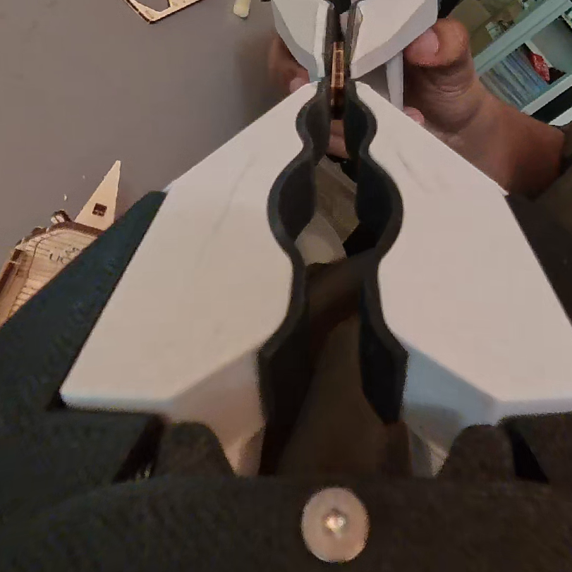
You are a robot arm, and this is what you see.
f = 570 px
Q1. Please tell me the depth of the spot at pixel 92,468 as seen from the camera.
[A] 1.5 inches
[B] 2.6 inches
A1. B

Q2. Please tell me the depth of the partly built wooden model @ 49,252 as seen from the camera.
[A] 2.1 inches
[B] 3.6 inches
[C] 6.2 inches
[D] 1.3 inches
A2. C

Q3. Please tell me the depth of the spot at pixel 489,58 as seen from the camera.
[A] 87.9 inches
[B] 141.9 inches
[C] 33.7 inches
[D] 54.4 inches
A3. B

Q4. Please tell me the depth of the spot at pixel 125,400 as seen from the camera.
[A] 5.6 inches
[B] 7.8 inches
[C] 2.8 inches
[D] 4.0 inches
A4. C

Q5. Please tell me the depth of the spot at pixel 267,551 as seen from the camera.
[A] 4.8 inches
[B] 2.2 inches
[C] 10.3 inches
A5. B

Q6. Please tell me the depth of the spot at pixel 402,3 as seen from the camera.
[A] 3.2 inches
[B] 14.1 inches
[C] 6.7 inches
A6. C

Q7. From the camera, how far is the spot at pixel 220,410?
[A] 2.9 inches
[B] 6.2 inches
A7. A

